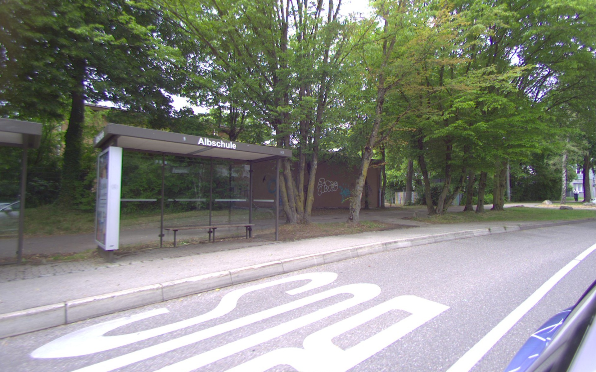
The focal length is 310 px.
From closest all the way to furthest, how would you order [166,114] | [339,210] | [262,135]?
[166,114] → [262,135] → [339,210]

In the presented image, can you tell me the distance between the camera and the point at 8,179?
14.4 m

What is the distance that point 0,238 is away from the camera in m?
8.56

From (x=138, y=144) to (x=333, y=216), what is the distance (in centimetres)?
1013

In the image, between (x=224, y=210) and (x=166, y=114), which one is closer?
(x=166, y=114)

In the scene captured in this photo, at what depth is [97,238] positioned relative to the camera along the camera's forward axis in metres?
8.55

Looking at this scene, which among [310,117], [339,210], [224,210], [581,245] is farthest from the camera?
[339,210]

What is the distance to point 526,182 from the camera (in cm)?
4524

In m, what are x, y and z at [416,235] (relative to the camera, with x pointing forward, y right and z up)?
(7.99, 3.17, -1.32)

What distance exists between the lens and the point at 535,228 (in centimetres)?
1108

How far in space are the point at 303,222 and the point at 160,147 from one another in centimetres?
524

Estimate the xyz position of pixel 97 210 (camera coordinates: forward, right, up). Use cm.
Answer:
(1224, -782, -109)

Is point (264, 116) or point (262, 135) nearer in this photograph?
point (264, 116)

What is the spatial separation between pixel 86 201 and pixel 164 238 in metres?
5.73

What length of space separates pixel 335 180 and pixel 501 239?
47.6ft

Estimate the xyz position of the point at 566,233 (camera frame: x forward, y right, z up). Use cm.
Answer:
(974, 863, -156)

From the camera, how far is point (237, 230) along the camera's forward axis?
32.1 feet

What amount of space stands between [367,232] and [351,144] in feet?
26.5

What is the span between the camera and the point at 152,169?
12878 millimetres

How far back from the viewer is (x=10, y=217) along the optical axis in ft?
33.6

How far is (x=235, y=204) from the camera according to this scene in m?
15.9

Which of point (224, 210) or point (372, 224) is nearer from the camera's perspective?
point (372, 224)

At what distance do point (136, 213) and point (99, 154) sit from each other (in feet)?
9.50
